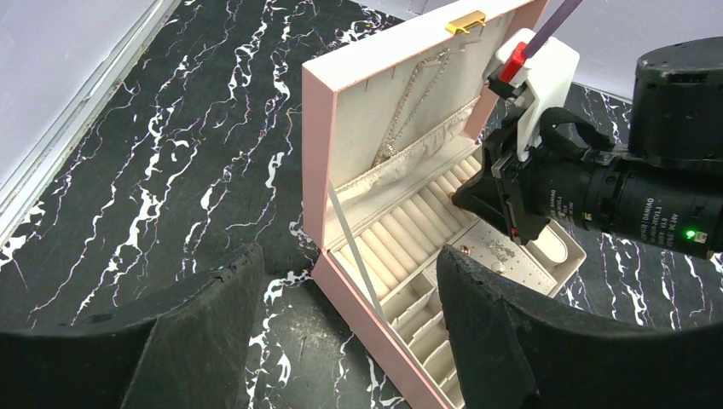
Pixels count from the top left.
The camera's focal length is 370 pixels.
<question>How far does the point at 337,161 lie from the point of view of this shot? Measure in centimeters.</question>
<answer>27.4 centimeters</answer>
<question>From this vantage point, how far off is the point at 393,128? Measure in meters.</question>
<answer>0.298 meters</answer>
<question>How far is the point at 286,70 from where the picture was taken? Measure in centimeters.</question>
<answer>50.8 centimeters</answer>
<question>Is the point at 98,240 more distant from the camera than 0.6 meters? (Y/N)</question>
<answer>N</answer>
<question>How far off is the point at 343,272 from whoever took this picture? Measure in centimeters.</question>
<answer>31.9 centimeters</answer>
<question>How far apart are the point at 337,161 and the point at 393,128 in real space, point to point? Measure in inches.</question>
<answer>2.3 inches</answer>
